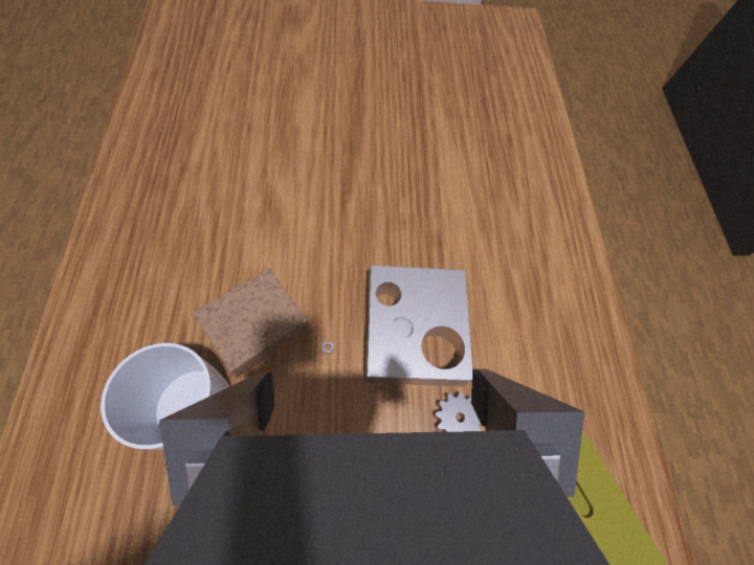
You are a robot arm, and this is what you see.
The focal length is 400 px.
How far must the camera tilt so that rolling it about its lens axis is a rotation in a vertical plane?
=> 66°
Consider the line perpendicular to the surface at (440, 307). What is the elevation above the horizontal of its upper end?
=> 90°
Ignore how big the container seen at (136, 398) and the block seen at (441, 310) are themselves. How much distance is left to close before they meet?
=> 11 cm
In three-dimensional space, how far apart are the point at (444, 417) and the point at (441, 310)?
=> 9 cm
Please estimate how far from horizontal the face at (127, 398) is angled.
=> 89°
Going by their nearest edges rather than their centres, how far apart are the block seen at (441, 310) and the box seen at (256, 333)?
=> 5 cm
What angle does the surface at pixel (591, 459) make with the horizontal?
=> 0°
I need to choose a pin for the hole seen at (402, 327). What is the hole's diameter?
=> 2 cm
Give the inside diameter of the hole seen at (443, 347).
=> 4 cm
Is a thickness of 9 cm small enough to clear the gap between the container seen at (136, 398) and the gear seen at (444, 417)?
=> Yes
